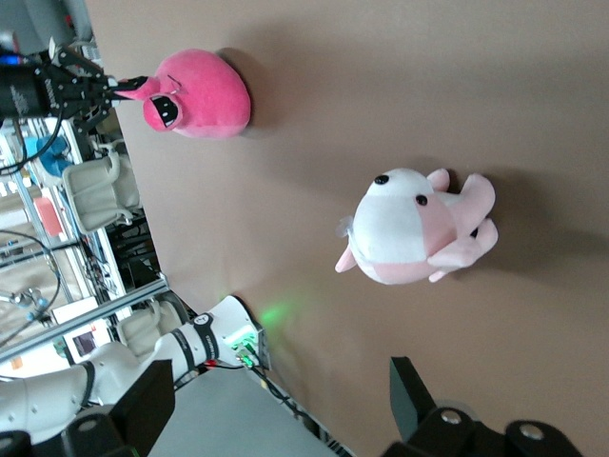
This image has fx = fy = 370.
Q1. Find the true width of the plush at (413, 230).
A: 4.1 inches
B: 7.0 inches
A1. A

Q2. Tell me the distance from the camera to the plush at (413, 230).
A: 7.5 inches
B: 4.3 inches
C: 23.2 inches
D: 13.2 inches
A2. D

